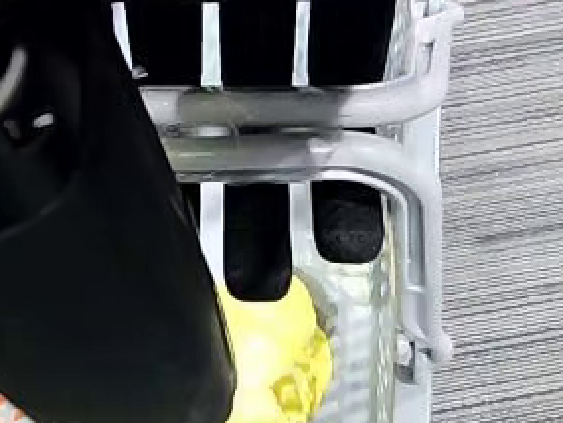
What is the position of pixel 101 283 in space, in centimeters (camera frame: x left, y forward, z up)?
(2.1, 6.9, -0.9)

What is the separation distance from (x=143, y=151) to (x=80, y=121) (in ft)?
0.04

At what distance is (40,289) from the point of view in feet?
0.21

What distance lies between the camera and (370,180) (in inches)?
4.86

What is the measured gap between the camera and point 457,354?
0.65 meters

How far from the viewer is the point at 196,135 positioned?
4.32 inches

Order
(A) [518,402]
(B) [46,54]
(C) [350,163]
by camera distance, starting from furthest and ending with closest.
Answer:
(A) [518,402], (C) [350,163], (B) [46,54]

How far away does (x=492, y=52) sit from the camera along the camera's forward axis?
77.7 cm

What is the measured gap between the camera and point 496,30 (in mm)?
789

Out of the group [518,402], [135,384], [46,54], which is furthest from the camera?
[518,402]

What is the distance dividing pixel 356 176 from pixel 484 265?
602 mm

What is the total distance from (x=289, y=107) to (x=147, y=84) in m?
0.03

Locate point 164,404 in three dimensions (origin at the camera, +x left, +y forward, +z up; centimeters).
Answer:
(1.9, 9.4, -3.1)

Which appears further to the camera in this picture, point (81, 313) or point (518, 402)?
point (518, 402)

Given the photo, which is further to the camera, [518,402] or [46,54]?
[518,402]

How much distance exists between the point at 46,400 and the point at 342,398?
37.7 cm

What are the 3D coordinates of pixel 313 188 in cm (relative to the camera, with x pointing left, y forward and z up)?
(-0.6, 12.8, 0.5)

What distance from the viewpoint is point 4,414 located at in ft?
1.15

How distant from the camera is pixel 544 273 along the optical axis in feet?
2.25

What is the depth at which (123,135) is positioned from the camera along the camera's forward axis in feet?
0.21

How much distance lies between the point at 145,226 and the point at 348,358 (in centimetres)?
39.5

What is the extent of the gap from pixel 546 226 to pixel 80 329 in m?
0.71

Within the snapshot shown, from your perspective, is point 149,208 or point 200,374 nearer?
point 149,208
